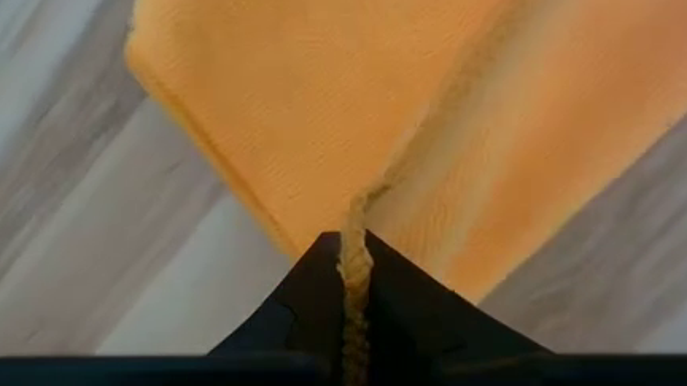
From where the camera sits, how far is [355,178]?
0.547ft

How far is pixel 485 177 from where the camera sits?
0.164 meters

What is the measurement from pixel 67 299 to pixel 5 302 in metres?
0.025

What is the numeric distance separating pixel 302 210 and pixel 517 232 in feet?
0.222

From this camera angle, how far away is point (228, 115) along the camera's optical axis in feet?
0.545

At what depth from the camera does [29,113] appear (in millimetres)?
172

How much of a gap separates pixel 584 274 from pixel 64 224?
17.6 cm

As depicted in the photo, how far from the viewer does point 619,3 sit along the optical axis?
0.527 feet

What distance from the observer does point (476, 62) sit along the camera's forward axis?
164 millimetres

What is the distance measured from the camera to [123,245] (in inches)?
6.90

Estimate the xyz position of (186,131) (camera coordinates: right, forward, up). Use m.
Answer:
(-0.053, 0.168, 0.021)

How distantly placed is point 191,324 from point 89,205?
0.181 ft

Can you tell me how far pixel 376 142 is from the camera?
0.166 metres

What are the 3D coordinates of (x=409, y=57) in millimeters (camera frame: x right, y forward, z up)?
(21, 164, 43)

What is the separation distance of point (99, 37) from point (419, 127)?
0.114m

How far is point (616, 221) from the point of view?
170 millimetres

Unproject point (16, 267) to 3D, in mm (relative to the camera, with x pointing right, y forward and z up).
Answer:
(-119, 177, -27)

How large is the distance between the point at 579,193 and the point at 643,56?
0.149 ft
